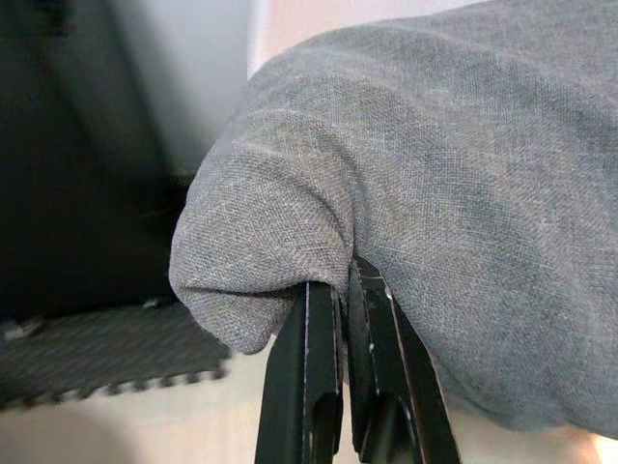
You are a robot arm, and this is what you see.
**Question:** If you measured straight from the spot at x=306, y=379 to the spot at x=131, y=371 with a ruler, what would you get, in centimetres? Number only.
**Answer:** 84.6

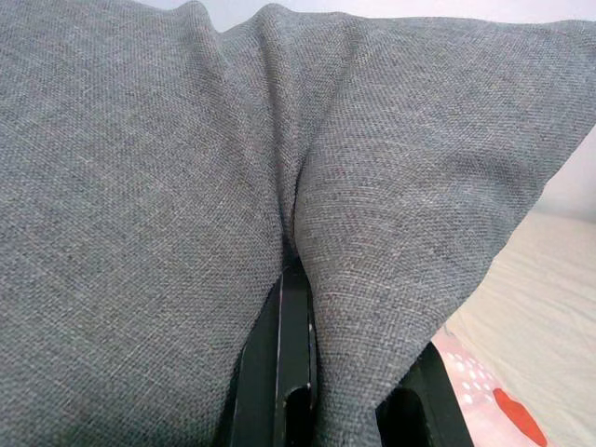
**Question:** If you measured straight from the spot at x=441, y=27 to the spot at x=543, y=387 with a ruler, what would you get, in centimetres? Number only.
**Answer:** 56.5

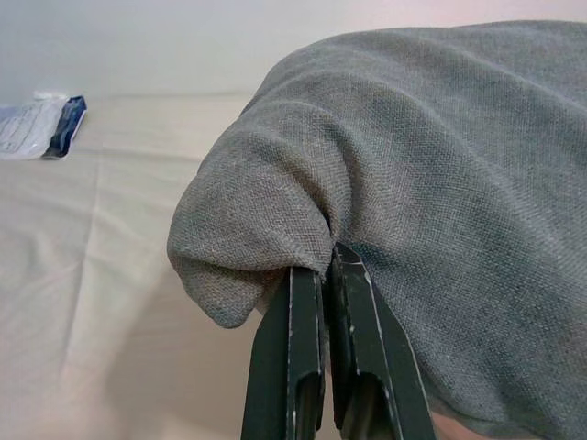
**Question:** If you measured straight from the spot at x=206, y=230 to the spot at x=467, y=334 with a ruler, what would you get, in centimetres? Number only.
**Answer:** 7.1

